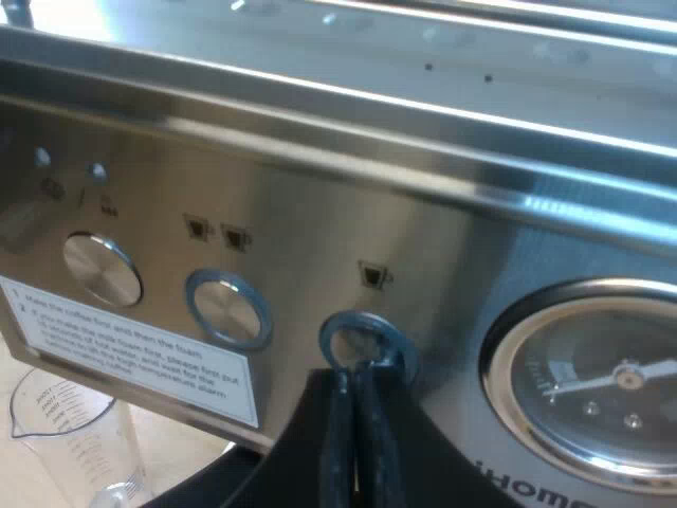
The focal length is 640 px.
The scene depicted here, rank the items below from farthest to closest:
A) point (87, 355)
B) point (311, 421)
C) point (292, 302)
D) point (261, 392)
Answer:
1. point (87, 355)
2. point (261, 392)
3. point (292, 302)
4. point (311, 421)

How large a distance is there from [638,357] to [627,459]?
0.024 m

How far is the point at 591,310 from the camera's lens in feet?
0.320

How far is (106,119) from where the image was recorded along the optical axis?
0.113 m

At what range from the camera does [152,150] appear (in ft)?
0.369

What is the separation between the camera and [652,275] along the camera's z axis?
0.090m

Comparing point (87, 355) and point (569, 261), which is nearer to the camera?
point (569, 261)

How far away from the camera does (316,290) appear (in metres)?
0.118

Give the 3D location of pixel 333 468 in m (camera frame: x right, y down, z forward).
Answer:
(-0.002, 0.026, 0.083)

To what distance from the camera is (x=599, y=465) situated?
0.380 feet

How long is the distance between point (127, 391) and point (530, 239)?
0.117m

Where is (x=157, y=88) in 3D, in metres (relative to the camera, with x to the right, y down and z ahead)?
(-0.031, -0.029, 0.105)

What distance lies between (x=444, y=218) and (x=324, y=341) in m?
0.040

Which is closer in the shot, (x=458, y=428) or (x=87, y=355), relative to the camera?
(x=458, y=428)

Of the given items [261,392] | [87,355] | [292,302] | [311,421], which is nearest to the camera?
[311,421]

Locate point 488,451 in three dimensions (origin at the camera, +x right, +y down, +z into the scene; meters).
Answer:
(0.027, 0.036, 0.126)

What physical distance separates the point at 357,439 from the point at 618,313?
44mm

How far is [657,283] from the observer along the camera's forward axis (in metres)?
0.090

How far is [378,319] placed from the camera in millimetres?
116

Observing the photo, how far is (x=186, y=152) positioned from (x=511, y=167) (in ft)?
0.178

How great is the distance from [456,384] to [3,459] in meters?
0.390

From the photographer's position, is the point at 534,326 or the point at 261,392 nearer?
the point at 534,326

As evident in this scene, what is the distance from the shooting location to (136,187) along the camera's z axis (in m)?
0.120
